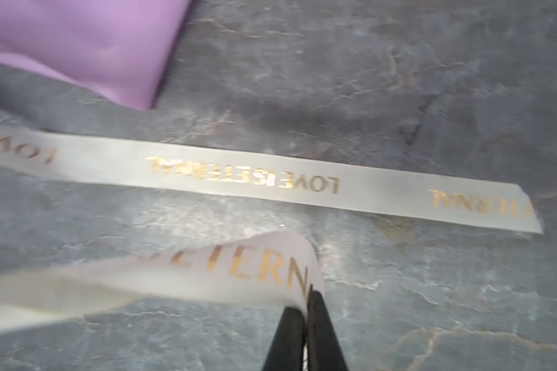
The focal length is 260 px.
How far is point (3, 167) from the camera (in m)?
0.161
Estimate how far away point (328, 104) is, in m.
0.150
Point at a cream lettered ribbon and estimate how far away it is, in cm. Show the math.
Position in the image: (75, 158)
Edges: (232, 195), (237, 151)
Span in the image = sqrt((237 - 232)^2 + (195 - 151)^2) = 44 px
Physical span: about 2.5 cm
Depth = focal length * physical span / span in the image = 260 * 2.5 / 44 = 14.8 cm
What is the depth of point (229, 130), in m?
0.154
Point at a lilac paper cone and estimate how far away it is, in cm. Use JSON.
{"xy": [70, 5], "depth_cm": 12.0}
